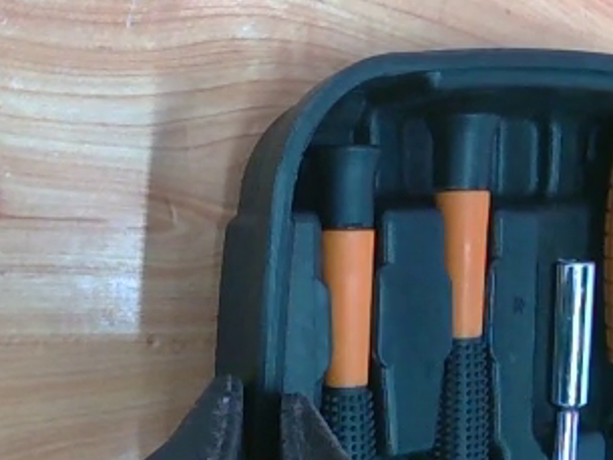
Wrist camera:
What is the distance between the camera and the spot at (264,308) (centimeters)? About 14.1 cm.
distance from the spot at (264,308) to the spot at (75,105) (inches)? About 2.2 in.
